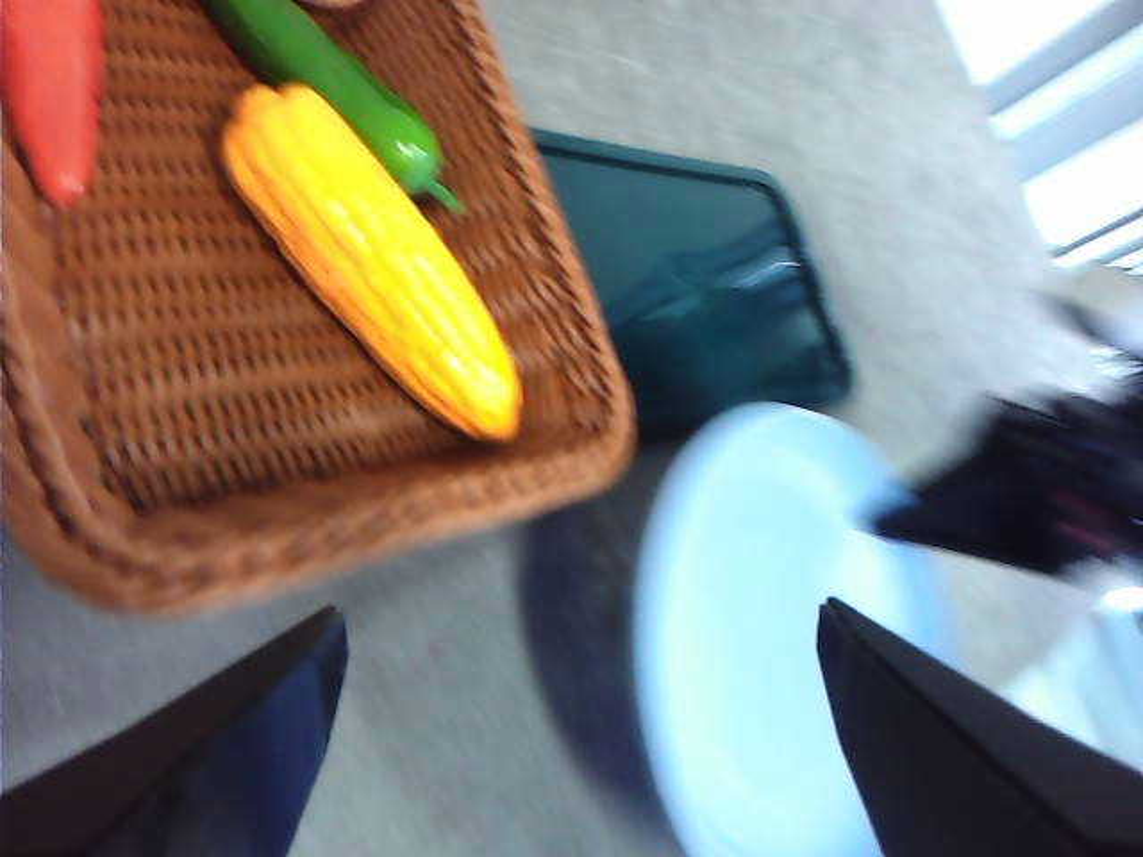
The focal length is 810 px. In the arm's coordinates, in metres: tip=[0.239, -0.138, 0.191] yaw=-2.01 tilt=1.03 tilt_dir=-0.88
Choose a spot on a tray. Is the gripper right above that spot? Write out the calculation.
Tray: pixel (211, 450)
Spot straight below the gripper: (253, 766)
Offset right in the picture ≈ -0.036 m
Offset up in the picture ≈ 0.090 m
Picture right, in the arm's axes = (cos(yaw), sin(yaw)) = (cos(-2.01), sin(-2.01)) = (-0.425, -0.905)
Picture up, in the arm's axes = (-sin(yaw), cos(yaw)) = (0.905, -0.425)
Move = offset right * picture right + offset up * picture up = -0.036 * (-0.425, -0.905) + 0.090 * (0.905, -0.425) = (0.097, -0.006) m
Goal = tip + move = (0.239, -0.138) + (0.097, -0.006) = (0.336, -0.144) m
Length of the move = sqrt(0.097^2 + (-0.006)^2) = 0.097 m
Lined up (within 0.02 m)? 0.097 >= 0.02, so no
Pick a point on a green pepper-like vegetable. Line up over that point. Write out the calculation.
Green pepper-like vegetable: pixel (272, 34)
Spot straight below the gripper: (253, 766)
Offset right in the picture ≈ -0.056 m, ignoring height (the point only appears right of the landing spot because of the viewpoint)
Offset up in the picture ≈ 0.246 m
Picture right, in the arm's axes = (cos(yaw), sin(yaw)) = (cos(-2.01), sin(-2.01)) = (-0.425, -0.905)
Picture up, in the arm's axes = (-sin(yaw), cos(yaw)) = (0.905, -0.425)
Move = offset right * picture right + offset up * picture up = -0.056 * (-0.425, -0.905) + 0.246 * (0.905, -0.425) = (0.246, -0.054) m
Goal = tip + move = (0.239, -0.138) + (0.246, -0.054) = (0.485, -0.192) m
Length of the move = sqrt(0.246^2 + (-0.054)^2) = 0.252 m
Lined up to begin with (within 0.02 m)? 0.252 >= 0.02, so no
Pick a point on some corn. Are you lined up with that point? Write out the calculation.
Corn: pixel (343, 222)
Spot straight below the gripper: (253, 766)
Offset right in the picture ≈ -0.020 m, ignoring height (the point only appears right of the landing spot because of the viewpoint)
Offset up in the picture ≈ 0.161 m
Picture right, in the arm's axes = (cos(yaw), sin(yaw)) = (cos(-2.01), sin(-2.01)) = (-0.425, -0.905)
Picture up, in the arm's axes = (-sin(yaw), cos(yaw)) = (0.905, -0.425)
Move = offset right * picture right + offset up * picture up = -0.020 * (-0.425, -0.905) + 0.161 * (0.905, -0.425) = (0.154, -0.050) m
Goal = tip + move = (0.239, -0.138) + (0.154, -0.050) = (0.393, -0.188) m
Length of the move = sqrt(0.154^2 + (-0.050)^2) = 0.162 m
Lined up (within 0.02 m)? 0.162 >= 0.02, so no
